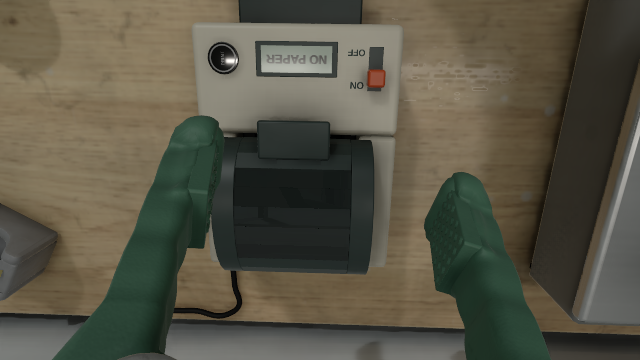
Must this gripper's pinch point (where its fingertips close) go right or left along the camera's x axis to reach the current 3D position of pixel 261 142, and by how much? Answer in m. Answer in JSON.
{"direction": "left", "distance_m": 0.044}

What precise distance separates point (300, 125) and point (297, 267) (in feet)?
0.348

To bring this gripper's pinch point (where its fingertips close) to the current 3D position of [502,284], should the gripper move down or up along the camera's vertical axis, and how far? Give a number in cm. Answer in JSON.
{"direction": "down", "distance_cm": 2.8}

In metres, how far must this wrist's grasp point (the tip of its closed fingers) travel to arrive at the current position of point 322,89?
0.138

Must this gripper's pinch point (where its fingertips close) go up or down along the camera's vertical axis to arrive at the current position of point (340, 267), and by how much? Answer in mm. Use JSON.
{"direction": "down", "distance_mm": 65}

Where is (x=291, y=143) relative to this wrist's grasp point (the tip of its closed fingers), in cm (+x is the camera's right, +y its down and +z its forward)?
(-2.4, -2.5, 10.8)

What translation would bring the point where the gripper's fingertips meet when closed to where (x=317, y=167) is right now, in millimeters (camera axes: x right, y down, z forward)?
(-6, -8, 110)

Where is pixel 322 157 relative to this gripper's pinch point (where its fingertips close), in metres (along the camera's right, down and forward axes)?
(-0.003, -0.015, 0.110)

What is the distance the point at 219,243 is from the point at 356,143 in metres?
0.121

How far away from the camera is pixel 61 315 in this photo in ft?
1.444

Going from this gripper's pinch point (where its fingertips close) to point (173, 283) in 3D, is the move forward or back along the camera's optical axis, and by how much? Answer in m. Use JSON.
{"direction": "back", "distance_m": 0.060}

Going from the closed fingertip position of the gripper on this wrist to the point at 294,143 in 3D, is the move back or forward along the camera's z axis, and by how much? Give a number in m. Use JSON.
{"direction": "forward", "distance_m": 0.108}

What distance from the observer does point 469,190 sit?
0.124 meters

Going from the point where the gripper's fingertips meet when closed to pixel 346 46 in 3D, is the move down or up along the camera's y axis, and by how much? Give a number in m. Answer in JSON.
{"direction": "up", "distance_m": 0.093}

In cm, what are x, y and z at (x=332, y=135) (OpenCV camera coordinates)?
(1.0, -3.7, 29.8)

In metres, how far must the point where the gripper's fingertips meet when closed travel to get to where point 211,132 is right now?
0.047

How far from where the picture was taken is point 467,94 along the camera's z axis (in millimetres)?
327

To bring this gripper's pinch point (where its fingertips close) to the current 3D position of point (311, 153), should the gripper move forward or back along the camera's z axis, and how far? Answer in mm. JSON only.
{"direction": "forward", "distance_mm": 109}

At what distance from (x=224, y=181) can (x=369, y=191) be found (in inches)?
3.91

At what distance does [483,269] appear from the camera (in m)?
0.098
